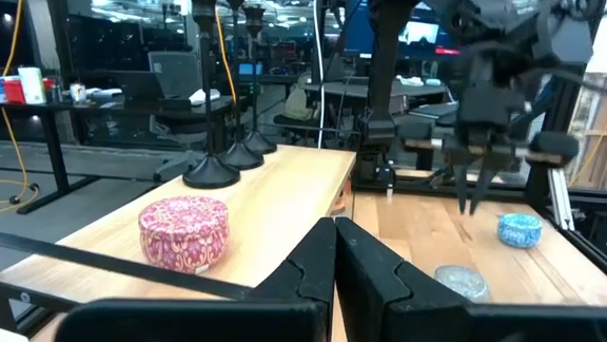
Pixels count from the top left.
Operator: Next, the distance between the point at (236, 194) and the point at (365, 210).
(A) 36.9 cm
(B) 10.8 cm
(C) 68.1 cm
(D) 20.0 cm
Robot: A
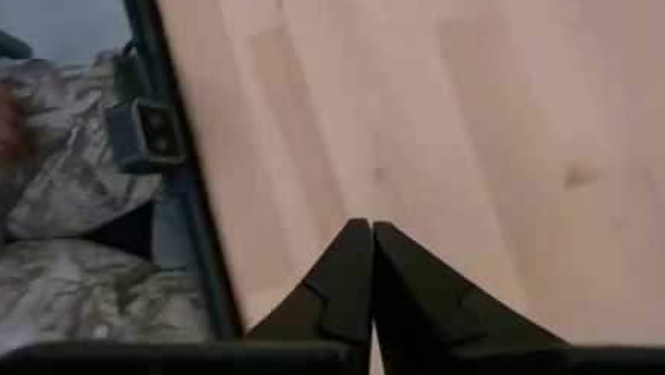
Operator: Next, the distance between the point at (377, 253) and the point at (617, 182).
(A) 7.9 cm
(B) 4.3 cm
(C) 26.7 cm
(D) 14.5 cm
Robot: C
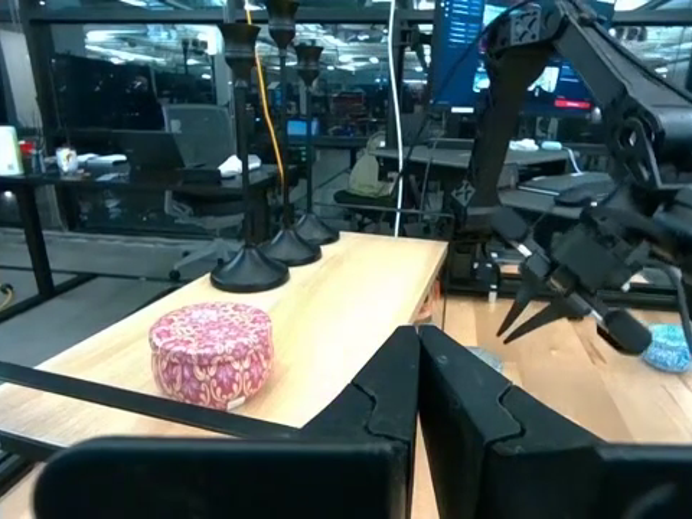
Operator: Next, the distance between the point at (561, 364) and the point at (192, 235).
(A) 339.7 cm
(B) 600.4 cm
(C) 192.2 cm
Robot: A
